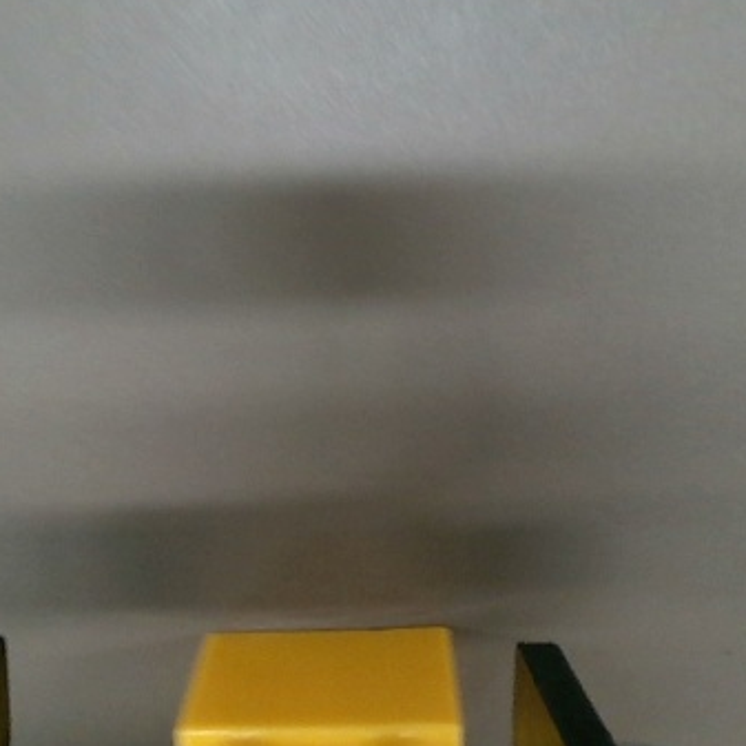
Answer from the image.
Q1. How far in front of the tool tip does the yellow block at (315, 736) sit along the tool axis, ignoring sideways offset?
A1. Around 0.9 in to go.

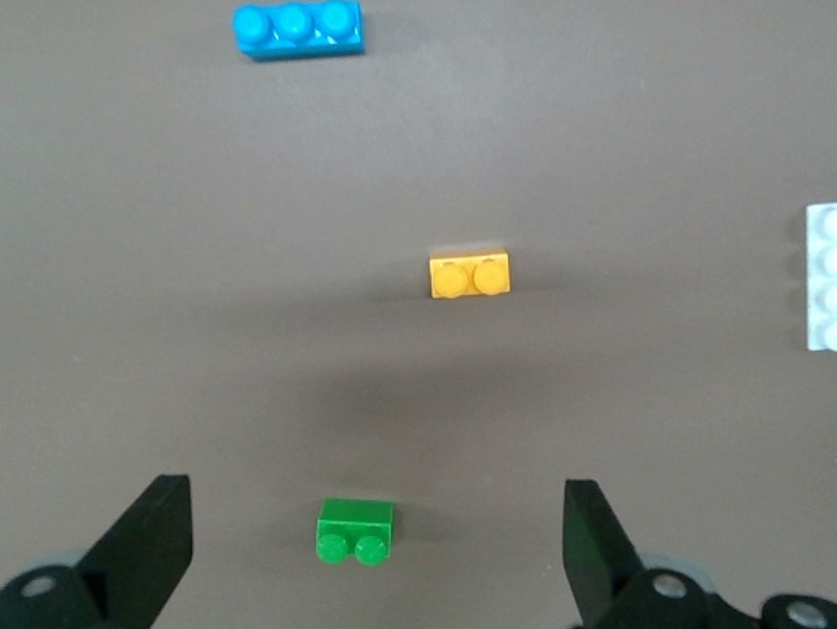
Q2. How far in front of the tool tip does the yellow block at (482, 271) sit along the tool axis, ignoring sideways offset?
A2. Around 13.3 in to go.

